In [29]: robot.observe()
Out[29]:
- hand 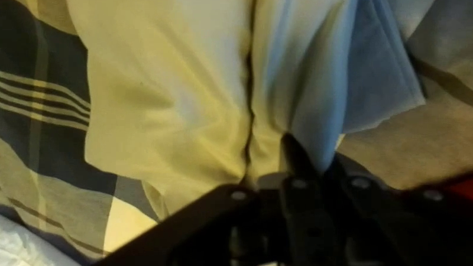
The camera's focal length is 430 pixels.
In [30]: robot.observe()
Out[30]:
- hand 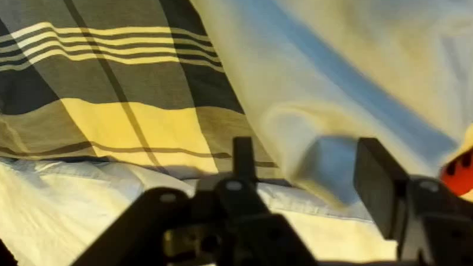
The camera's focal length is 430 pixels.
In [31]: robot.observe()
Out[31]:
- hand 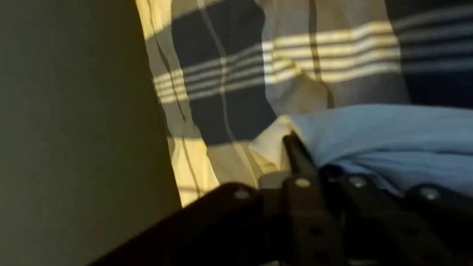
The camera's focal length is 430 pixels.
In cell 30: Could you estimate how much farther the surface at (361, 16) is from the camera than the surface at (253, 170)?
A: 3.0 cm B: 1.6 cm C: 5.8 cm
C
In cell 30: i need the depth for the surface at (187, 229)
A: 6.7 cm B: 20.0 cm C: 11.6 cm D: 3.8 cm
C
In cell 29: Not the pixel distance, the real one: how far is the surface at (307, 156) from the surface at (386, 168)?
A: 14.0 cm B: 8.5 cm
A
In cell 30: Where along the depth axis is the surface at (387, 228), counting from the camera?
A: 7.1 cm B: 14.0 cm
B
